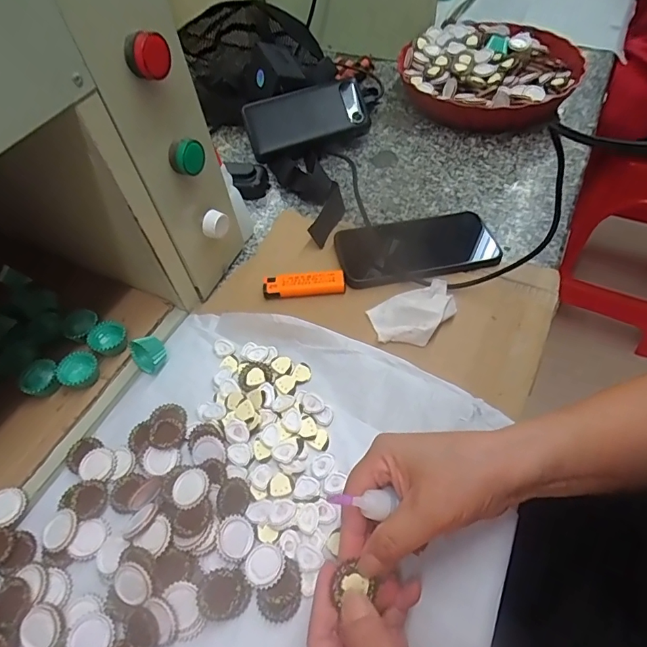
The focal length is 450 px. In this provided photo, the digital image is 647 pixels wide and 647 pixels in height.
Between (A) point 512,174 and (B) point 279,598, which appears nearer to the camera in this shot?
(B) point 279,598

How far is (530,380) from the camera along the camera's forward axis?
1.231 ft

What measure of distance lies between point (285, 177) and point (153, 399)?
31.2cm

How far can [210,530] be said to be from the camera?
11.84 inches

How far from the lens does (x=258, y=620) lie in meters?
0.286

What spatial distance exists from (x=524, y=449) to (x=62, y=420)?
13.95 inches

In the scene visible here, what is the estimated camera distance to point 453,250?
469 mm

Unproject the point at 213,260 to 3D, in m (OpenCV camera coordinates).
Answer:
(-0.112, -0.064, 0.456)

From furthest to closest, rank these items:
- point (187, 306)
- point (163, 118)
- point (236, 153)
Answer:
point (236, 153) → point (187, 306) → point (163, 118)

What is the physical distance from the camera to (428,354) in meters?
0.393

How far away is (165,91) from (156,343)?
200 millimetres

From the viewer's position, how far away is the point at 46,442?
36.4 centimetres

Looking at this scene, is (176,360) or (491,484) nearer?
(491,484)

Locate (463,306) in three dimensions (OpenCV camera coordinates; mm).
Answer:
(131, -16, 420)

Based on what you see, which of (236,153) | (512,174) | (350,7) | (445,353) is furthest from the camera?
(350,7)

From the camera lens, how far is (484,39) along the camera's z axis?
2.118ft

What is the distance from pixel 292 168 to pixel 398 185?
130 millimetres

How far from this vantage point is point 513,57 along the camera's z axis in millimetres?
606

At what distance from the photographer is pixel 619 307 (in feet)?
3.745

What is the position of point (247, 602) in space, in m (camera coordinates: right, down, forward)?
(-0.049, 0.181, 0.290)

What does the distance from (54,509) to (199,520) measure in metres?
0.122

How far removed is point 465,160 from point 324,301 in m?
0.288
